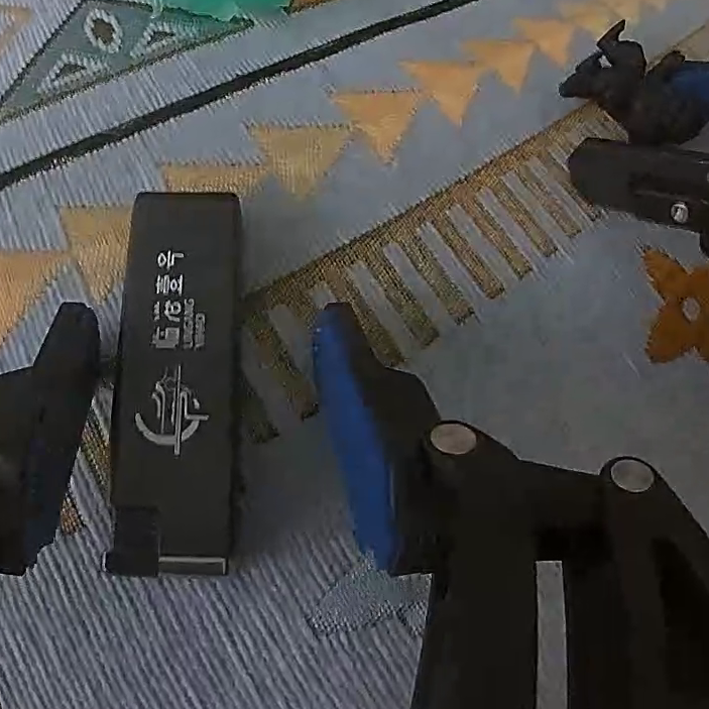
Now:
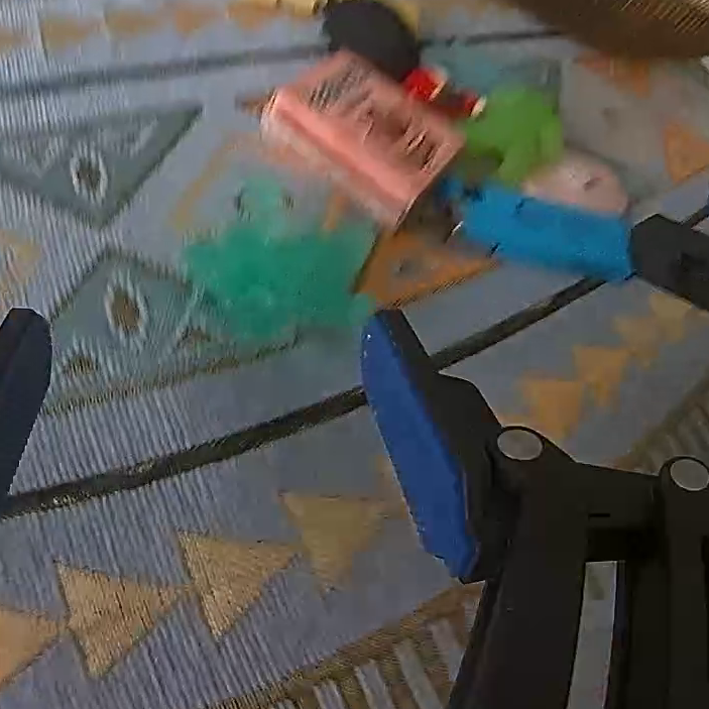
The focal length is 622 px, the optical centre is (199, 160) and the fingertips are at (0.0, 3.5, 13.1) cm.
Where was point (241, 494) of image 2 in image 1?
[213, 132]
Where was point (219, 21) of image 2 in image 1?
out of view
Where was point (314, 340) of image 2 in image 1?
[263, 22]
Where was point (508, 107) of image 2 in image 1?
out of view
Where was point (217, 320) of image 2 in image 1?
[177, 22]
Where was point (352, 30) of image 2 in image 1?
out of view
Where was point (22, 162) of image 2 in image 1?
out of view
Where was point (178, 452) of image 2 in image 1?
[154, 110]
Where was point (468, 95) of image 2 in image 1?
out of view
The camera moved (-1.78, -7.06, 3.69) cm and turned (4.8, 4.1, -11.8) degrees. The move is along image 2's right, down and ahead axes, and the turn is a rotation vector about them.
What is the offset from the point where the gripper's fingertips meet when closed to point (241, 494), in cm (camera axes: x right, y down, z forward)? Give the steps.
In image 1: (213, 132)
Lens distortion: too large to triangulate
Estimated depth ≈ 12.8 cm
Right of the camera ≈ 1.0 cm
Down from the camera ≈ 7.7 cm
From the fingertips = (right, down, depth) - fingertips = (1.0, 7.7, 12.8) - (0.0, 3.5, 13.1) = (1.0, 4.2, -0.3) cm
Would closing now pinch that exact spot? no
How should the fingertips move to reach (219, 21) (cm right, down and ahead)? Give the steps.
In image 1: out of view, so can't triangulate
Estimated depth ≈ 24.8 cm
Right of the camera = (x - centre x) * depth / focal length = (219 - 199) * 24.8 / 622 = 0.8 cm
Down from the camera = (y - centre y) * depth / focal length = (21 - 160) * 24.8 / 622 = -5.5 cm
From the fingertips = (right, down, depth) - fingertips = (0.8, -5.5, 24.8) - (0.0, 3.5, 13.1) = (0.8, -9.0, 11.7) cm
Would closing now pinch that exact spot? no
